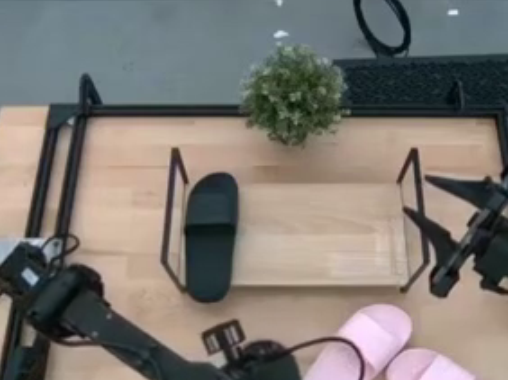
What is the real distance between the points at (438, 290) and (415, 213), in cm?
9.3
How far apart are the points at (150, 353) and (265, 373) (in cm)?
17.3
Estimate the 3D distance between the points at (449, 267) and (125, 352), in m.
0.381
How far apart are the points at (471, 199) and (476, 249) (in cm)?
6.2
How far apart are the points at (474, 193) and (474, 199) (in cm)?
0.6
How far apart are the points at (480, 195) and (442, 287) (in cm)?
11.5
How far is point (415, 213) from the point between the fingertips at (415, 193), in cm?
2.3
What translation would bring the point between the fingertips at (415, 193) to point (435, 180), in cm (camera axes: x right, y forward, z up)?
1.9, -1.5, 1.4
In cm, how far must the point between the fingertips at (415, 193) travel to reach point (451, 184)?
4.2
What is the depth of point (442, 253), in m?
0.660
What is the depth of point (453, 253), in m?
0.650
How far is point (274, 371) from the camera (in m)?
0.734
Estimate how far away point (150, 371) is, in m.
0.615
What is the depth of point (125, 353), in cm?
62.2
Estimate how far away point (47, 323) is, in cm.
65.7
